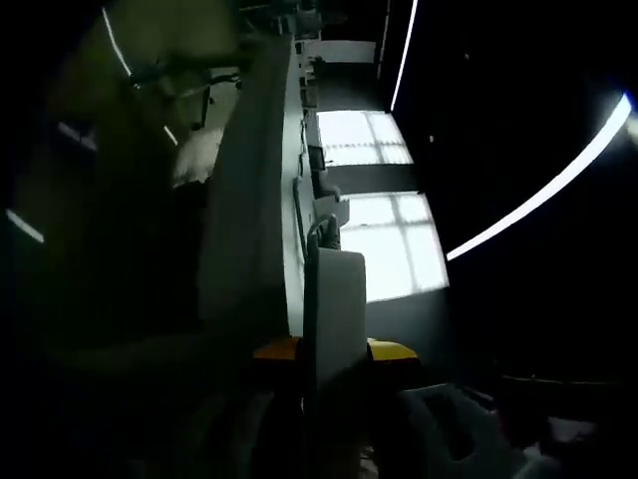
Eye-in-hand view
**Question:** I need to know if the point at column 393, row 253 is closer than 1.8 metres to the camera. Write 1 for yes and 0 for no.
**Answer:** 0

**Question:** I'd like the distance from the camera to the point at column 383, row 272.
**Answer:** roughly 2.77 metres

**Question:** the depth at the point at column 342, row 83?
**Answer:** roughly 4.34 metres

